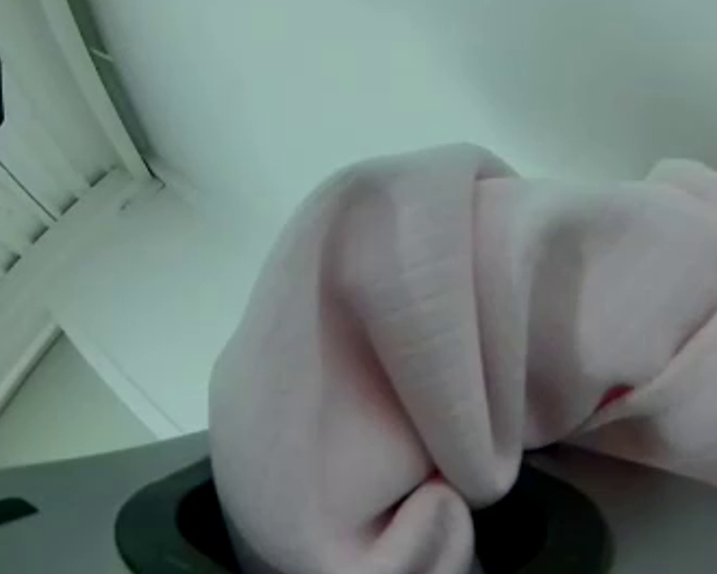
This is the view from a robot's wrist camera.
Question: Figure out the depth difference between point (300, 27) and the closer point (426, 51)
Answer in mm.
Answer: 84

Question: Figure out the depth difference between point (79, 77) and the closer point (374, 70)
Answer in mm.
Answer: 462

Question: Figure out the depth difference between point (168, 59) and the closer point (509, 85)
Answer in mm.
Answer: 457

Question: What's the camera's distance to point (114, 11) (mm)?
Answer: 835

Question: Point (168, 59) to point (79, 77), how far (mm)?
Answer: 615

